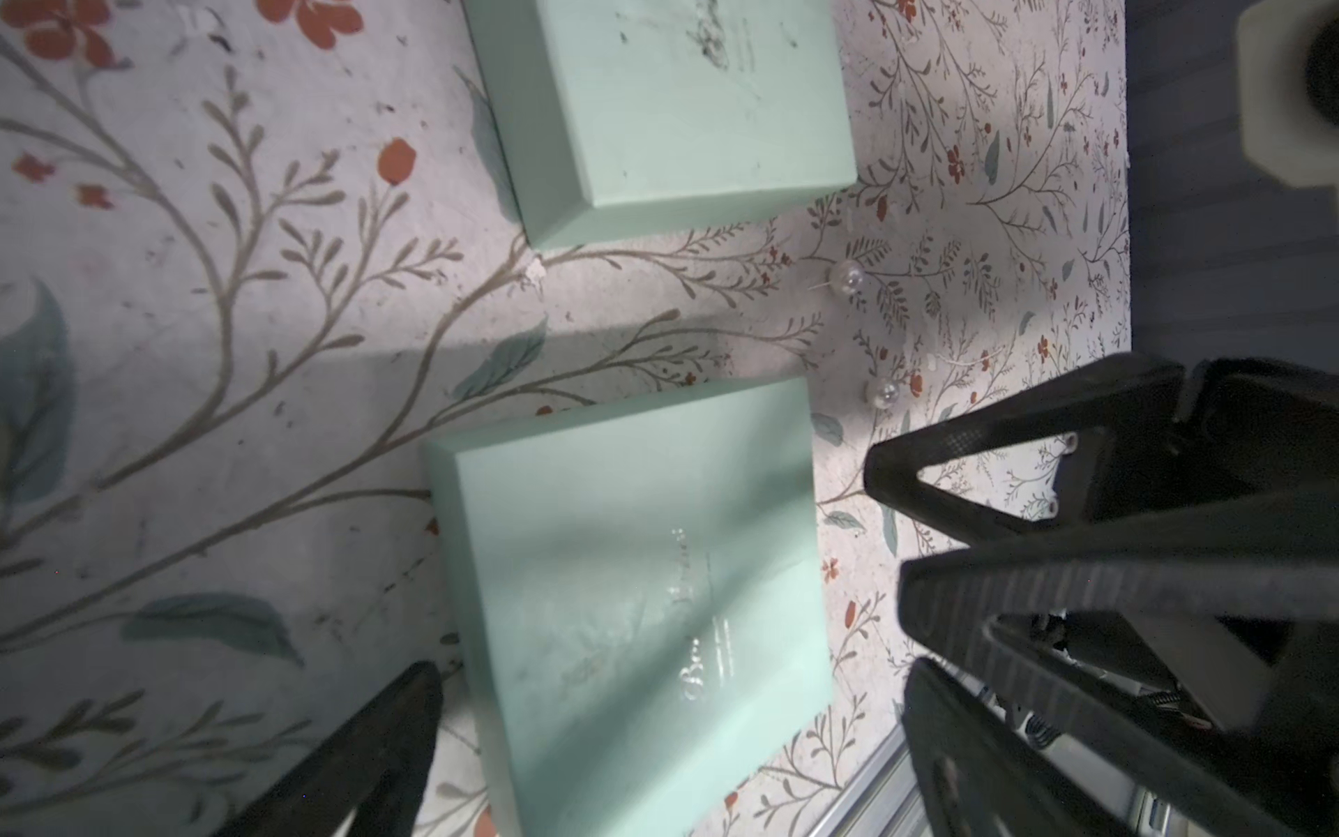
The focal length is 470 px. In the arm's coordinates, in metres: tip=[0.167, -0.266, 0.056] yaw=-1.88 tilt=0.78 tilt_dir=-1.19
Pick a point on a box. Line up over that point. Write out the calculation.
Box: at (638, 581)
Going straight down, the gripper lands at: (653, 673)
Error right in the picture ≈ -0.004 m
Error up in the picture ≈ 0.019 m
Picture right, in the arm's axes = (cos(yaw), sin(yaw)) = (cos(-1.88), sin(-1.88)) = (-0.304, -0.953)
Picture up, in the arm's axes = (-sin(yaw), cos(yaw)) = (0.953, -0.304)
Move = error right * picture right + error up * picture up = -0.004 * (-0.304, -0.953) + 0.019 * (0.953, -0.304) = (0.019, -0.002) m
Goal = tip + move = (0.167, -0.266) + (0.019, -0.002) = (0.186, -0.268) m
Distance to move = sqrt(0.019^2 + (-0.002)^2) = 0.019 m
Lined up already (within 0.02 m)? 0.019 < 0.02, so yes
